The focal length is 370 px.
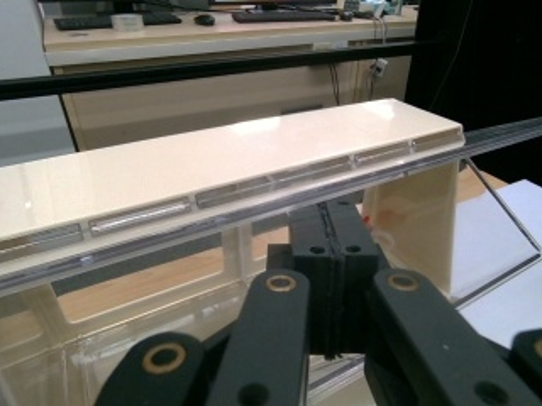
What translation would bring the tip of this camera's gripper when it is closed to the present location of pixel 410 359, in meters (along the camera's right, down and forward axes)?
(0.009, 0.017, -0.057)

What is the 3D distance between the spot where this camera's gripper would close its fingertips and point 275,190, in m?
0.073

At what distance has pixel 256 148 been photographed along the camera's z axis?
0.202 meters

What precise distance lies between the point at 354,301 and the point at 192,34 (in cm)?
142.8

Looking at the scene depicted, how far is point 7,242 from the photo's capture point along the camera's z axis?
136mm

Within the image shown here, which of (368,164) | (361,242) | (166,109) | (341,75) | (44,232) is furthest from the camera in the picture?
(341,75)

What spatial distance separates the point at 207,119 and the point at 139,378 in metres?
1.436

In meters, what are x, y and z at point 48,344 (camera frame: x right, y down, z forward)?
(-0.137, 0.087, 0.228)

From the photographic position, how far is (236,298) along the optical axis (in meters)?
0.278

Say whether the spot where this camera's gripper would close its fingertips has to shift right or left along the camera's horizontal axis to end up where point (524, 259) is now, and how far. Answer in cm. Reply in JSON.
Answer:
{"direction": "right", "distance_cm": 12.7}

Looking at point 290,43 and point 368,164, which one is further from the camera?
point 290,43

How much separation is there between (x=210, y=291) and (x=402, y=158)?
165 mm

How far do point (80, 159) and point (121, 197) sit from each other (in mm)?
48

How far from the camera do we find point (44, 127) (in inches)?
46.46

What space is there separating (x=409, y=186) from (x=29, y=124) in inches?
49.38

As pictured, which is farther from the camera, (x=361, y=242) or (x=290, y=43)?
(x=290, y=43)

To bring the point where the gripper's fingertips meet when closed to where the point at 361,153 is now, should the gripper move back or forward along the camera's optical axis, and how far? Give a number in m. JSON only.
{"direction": "forward", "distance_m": 0.090}

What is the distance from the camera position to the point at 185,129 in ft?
4.619

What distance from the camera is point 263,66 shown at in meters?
1.149

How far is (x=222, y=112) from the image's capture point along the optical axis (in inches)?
56.78

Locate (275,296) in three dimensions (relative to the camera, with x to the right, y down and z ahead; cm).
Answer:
(0.1, 1.8, 6.9)

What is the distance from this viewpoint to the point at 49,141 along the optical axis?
1.207 meters

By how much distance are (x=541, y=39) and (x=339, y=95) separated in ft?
2.462

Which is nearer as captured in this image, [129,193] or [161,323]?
[129,193]

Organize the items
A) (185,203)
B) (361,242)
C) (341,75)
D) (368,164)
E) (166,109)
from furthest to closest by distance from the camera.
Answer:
1. (341,75)
2. (166,109)
3. (368,164)
4. (185,203)
5. (361,242)

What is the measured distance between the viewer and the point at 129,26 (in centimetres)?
134.1

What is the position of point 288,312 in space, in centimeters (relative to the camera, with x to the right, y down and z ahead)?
(0.3, 1.9, 6.4)
